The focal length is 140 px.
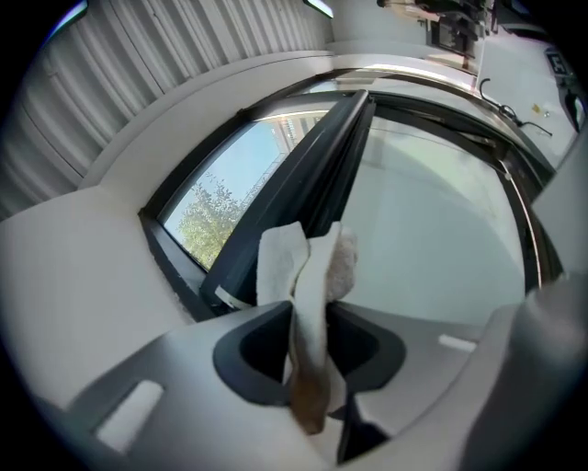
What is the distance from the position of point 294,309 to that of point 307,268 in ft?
0.11

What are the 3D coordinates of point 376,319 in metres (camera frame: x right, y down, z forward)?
(0.044, 0.049, 0.066)

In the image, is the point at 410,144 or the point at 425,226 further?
the point at 410,144

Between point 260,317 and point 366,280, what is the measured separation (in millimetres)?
195

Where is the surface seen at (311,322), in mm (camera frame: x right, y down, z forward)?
(9, 63, 88)

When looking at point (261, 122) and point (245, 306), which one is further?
point (261, 122)

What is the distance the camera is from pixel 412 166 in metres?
0.31

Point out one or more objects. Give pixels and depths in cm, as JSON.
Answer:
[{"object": "cloth", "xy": [308, 303], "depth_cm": 9.3}]

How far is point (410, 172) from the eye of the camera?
0.30 meters

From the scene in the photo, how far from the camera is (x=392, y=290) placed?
19.1cm

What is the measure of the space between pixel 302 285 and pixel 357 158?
25.1 centimetres

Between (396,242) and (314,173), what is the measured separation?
7.68 inches

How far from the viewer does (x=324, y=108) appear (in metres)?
0.56

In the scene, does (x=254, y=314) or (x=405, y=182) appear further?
(x=405, y=182)

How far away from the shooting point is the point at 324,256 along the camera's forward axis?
0.337 feet

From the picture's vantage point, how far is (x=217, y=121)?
685 mm

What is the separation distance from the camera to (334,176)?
218 millimetres

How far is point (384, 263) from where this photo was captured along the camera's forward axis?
0.22 metres
